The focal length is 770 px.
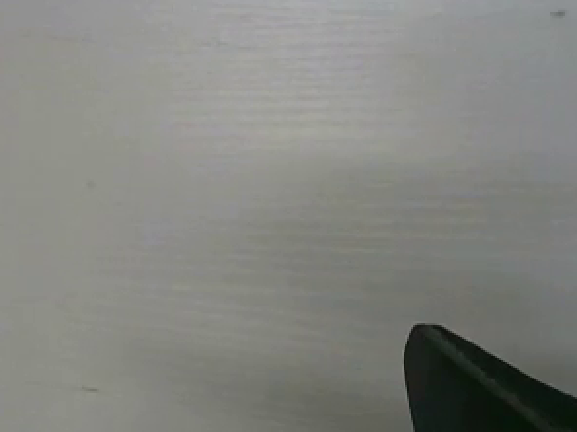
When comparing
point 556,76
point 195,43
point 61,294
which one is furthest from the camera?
point 61,294

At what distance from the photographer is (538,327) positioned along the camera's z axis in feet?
0.835

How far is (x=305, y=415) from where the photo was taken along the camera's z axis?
0.273 m

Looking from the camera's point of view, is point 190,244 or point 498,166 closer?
point 498,166

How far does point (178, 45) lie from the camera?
267 mm

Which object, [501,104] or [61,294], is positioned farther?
[61,294]

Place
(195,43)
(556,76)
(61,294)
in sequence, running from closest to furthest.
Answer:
(556,76)
(195,43)
(61,294)

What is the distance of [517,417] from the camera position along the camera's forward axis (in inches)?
4.00

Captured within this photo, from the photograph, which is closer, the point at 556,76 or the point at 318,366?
the point at 556,76

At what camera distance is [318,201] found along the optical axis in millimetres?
263

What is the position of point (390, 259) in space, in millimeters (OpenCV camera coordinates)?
(34, 15, 261)

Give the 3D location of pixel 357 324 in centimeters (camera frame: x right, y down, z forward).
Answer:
(2.3, 3.7, 26.6)

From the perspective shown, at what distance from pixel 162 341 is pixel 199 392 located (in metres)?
0.023

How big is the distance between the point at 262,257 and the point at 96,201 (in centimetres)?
6.6

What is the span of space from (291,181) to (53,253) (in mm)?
97

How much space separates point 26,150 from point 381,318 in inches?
5.70

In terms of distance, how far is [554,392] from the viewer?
0.359 ft

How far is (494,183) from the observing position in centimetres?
25.2

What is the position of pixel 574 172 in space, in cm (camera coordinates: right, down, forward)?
(8.8, -1.3, 24.7)

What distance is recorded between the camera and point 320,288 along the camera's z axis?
26.7cm

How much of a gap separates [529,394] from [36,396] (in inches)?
9.21

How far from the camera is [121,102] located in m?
0.273

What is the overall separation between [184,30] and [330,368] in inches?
5.07
